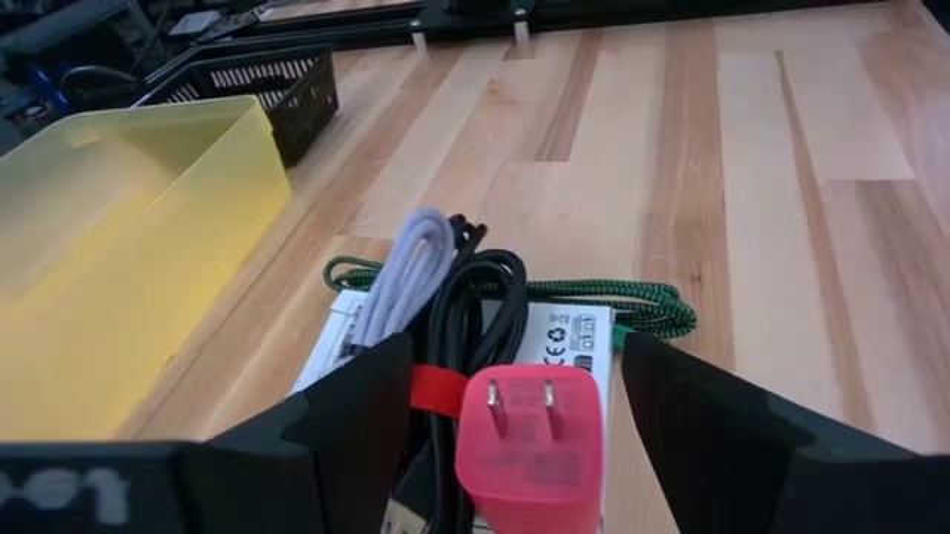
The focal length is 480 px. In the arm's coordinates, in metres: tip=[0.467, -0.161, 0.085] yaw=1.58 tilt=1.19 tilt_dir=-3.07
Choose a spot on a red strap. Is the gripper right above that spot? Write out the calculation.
Red strap: at (435, 389)
Going straight down, the gripper lands at: (527, 392)
Error right in the picture: about -0.027 m
Error up in the picture: about 0.011 m
Picture right, in the arm's axes = (cos(yaw), sin(yaw)) = (cos(1.58), sin(1.58)) = (-0.009, 1.000)
Picture up, in the arm's axes = (-sin(yaw), cos(yaw)) = (-1.000, -0.009)
Move = error right * picture right + error up * picture up = -0.027 * (-0.009, 1.000) + 0.011 * (-1.000, -0.009) = (-0.011, -0.027) m
New position = tip + move = (0.467, -0.161) + (-0.011, -0.027) = (0.456, -0.188) m
Length of the move = sqrt((-0.011)^2 + (-0.027)^2) = 0.029 m
Lined up (within 0.02 m)? 0.029 >= 0.02, so no
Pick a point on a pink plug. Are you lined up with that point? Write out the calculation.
Pink plug: at (529, 435)
Going straight down, the gripper lands at: (527, 392)
Error right in the picture: about 0.000 m
Error up in the picture: about -0.011 m
Picture right, in the arm's axes = (cos(yaw), sin(yaw)) = (cos(1.58), sin(1.58)) = (-0.009, 1.000)
Picture up, in the arm's axes = (-sin(yaw), cos(yaw)) = (-1.000, -0.009)
Move = error right * picture right + error up * picture up = 0.000 * (-0.009, 1.000) + (-0.011) * (-1.000, -0.009) = (0.011, 0.000) m
New position = tip + move = (0.467, -0.161) + (0.011, 0.000) = (0.478, -0.161) m
Length of the move = sqrt(0.011^2 + 0.000^2) = 0.011 m
Lined up (within 0.02 m)? 0.011 < 0.02, so yes
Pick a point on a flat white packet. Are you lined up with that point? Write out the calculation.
Flat white packet: at (569, 334)
Going straight down, the gripper lands at: (527, 392)
Error right in the picture: about 0.015 m
Error up in the picture: about 0.048 m
Picture right, in the arm's axes = (cos(yaw), sin(yaw)) = (cos(1.58), sin(1.58)) = (-0.009, 1.000)
Picture up, in the arm's axes = (-sin(yaw), cos(yaw)) = (-1.000, -0.009)
Move = error right * picture right + error up * picture up = 0.015 * (-0.009, 1.000) + 0.048 * (-1.000, -0.009) = (-0.048, 0.015) m
New position = tip + move = (0.467, -0.161) + (-0.048, 0.015) = (0.419, -0.146) m
Length of the move = sqrt((-0.048)^2 + 0.015^2) = 0.050 m
Lined up (within 0.02 m)? 0.050 >= 0.02, so no
